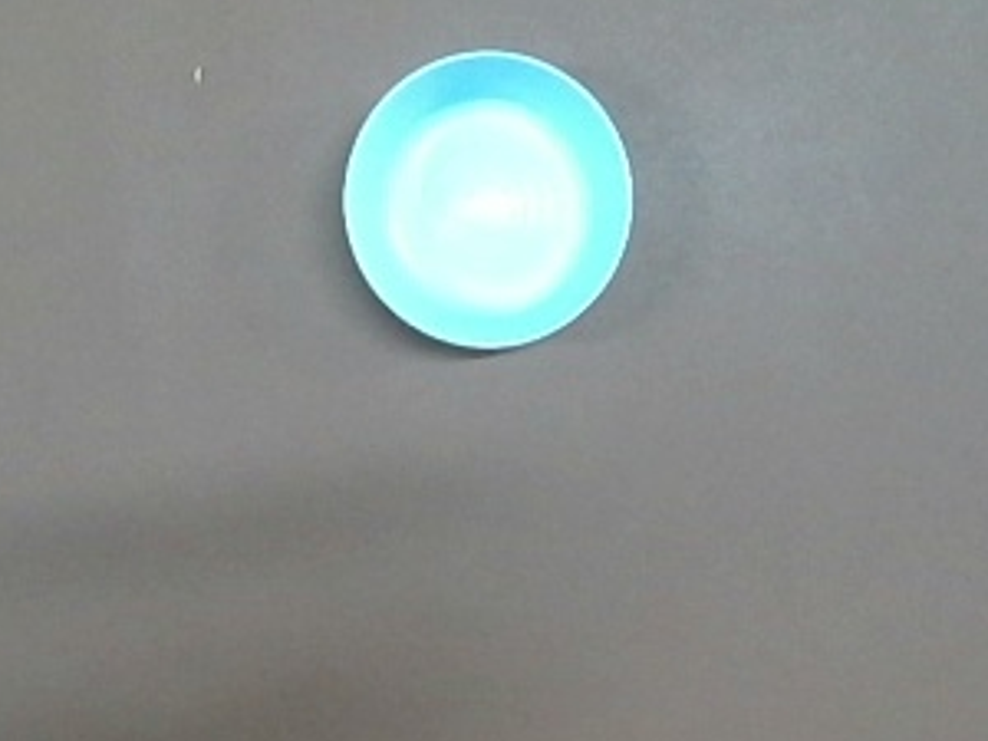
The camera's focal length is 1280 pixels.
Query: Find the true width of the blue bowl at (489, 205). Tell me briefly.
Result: Maybe 0.122m.
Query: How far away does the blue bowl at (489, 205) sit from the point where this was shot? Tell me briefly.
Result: I'd estimate 0.558m.
